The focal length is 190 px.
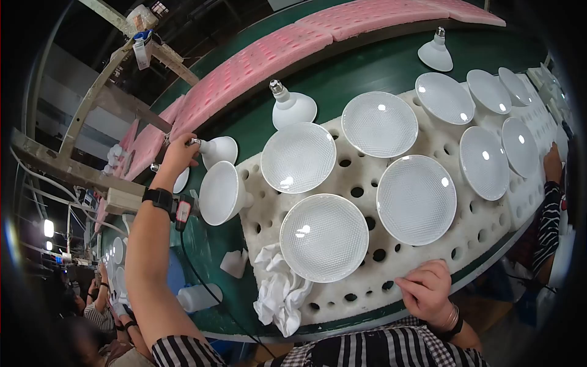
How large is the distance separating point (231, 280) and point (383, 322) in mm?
360

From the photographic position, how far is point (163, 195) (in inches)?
10.55

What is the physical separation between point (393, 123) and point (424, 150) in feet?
0.376

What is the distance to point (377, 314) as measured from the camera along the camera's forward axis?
10.57 inches

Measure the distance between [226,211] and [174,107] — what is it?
634 millimetres

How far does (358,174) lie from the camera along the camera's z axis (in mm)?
324

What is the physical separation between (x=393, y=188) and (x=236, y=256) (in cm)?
35.4

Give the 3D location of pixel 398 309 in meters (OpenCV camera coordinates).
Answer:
(0.202, 0.243, 0.256)

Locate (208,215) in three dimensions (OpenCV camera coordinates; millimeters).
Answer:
(-155, 60, 314)

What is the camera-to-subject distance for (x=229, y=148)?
1.578ft

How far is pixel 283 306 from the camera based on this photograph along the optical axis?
26.7 centimetres

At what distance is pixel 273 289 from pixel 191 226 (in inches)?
13.96

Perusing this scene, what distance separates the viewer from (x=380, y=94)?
0.822 ft

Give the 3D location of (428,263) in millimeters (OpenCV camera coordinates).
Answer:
(219, 131, 226)

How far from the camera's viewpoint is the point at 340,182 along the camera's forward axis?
1.079 feet

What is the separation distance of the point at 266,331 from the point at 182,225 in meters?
0.304

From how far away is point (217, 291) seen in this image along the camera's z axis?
0.394 meters

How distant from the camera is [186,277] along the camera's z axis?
0.443 metres
